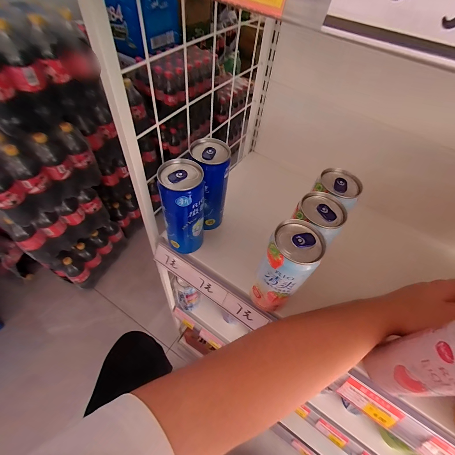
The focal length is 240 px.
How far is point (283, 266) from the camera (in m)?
0.263
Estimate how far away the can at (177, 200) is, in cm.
32.7
